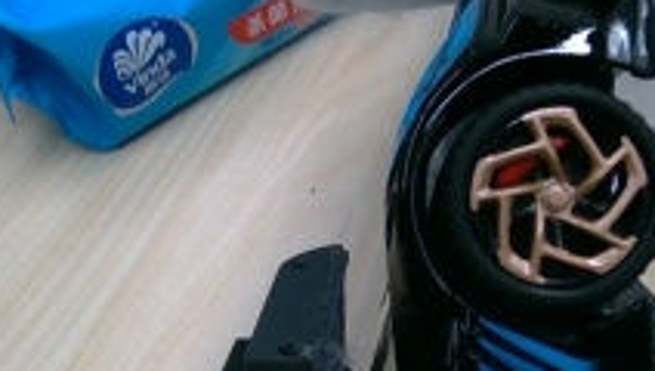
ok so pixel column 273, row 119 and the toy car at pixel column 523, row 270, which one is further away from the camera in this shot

The farther one is pixel column 273, row 119.

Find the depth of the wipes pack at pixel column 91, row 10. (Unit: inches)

The depth is 8.6 inches.

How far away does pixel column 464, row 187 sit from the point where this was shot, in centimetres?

The camera is 7.7 centimetres from pixel column 464, row 187.

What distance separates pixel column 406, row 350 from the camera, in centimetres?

8.2 centimetres or so.

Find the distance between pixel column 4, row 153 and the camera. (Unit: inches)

The camera is 10.1 inches from pixel column 4, row 153.

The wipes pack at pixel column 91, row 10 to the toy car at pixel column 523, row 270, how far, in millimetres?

The distance is about 180 millimetres.

